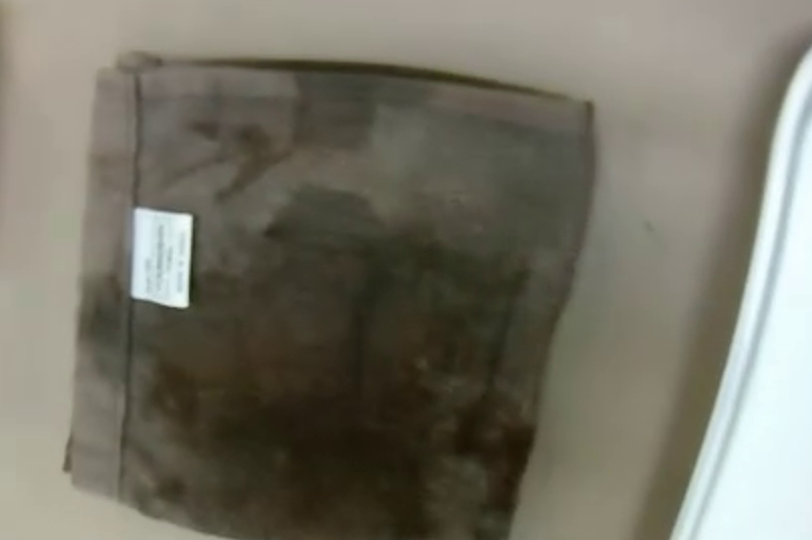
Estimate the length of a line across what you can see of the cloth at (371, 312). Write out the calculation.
Physical size ≈ 16.0 cm
Opposite edges: (84, 258), (552, 346)
Apparent size = √((552 − 84)² + (346 − 258)²) = 476 px
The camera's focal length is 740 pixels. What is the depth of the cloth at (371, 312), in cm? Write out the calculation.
Distance = focal length × physical size / apparent size = 740 × 16.0 / 476 = 24.9 cm
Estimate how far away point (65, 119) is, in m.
0.26
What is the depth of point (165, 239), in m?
0.24
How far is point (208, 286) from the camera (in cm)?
24.0
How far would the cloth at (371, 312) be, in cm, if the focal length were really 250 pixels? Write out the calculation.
Distance = focal length × physical size / apparent size = 250 × 16.0 / 476 = 8.4 cm
